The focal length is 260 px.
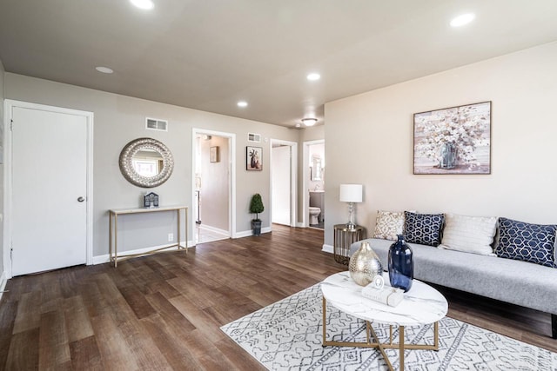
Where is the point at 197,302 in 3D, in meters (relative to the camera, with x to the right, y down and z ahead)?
(-0.84, 1.22, 2.68)

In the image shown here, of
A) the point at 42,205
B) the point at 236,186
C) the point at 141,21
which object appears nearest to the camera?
the point at 141,21

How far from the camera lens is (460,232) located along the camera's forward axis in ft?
9.40

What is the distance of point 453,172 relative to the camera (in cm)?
314

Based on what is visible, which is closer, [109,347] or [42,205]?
[109,347]

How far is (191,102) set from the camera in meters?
4.48

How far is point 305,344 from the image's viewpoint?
1.99 m

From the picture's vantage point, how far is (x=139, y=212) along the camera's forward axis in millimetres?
4117

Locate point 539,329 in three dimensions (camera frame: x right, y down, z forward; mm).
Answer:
(2190, 1214, 2170)

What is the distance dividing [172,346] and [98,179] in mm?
3052

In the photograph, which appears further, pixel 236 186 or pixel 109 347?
pixel 236 186

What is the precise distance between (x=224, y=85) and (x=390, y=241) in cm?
310

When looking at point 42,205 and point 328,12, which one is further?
point 42,205

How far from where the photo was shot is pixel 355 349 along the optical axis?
193 cm

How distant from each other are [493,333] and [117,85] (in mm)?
5116

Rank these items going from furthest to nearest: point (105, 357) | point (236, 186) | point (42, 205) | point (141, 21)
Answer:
point (236, 186) → point (42, 205) → point (141, 21) → point (105, 357)

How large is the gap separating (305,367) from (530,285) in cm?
194

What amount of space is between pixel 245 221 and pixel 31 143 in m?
3.74

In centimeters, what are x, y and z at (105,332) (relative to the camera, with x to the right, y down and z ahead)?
(-144, 122, 215)

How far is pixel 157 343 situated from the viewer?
6.58 feet

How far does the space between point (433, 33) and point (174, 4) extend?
7.40ft

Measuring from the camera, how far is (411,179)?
11.6ft

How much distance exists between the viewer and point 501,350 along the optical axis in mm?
1900
